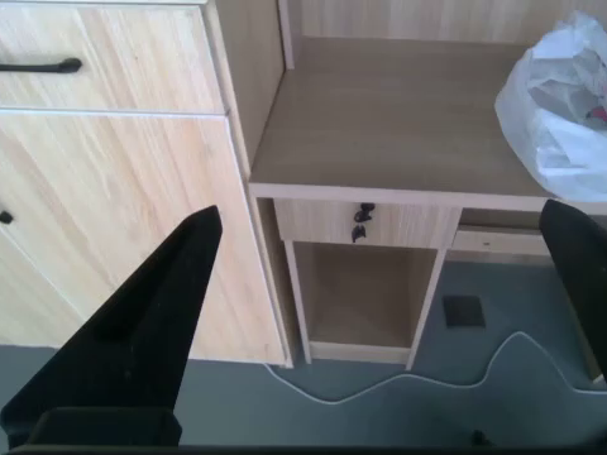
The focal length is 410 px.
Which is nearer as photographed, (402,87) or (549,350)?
(402,87)

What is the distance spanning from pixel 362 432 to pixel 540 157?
2.224ft

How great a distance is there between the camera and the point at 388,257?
3.361ft

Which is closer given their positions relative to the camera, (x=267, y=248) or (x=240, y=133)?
(x=240, y=133)

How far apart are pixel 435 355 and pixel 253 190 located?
2.175 feet

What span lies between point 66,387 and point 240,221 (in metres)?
0.52

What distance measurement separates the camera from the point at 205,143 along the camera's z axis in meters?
0.50

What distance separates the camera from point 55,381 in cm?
7.7

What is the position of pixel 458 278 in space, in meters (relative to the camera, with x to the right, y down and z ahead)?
(0.415, 0.138, 1.077)

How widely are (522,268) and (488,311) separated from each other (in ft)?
0.58

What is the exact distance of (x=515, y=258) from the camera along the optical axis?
43.08 inches

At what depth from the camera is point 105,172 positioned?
0.55 meters

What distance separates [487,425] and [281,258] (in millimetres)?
591

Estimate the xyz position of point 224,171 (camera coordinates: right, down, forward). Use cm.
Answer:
(-9.8, -7.0, 52.6)

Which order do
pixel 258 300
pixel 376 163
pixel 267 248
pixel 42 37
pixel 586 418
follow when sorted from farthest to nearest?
pixel 586 418
pixel 258 300
pixel 267 248
pixel 376 163
pixel 42 37

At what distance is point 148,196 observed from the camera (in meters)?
0.57

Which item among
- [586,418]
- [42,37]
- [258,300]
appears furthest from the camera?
[586,418]

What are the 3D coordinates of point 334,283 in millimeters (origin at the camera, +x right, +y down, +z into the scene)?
(75, 136, 987)

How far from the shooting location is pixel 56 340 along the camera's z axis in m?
0.94

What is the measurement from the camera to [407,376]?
3.064 feet

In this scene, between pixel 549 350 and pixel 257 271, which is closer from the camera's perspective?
pixel 257 271

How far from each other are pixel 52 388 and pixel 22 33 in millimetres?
472

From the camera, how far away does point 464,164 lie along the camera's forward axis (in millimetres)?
541
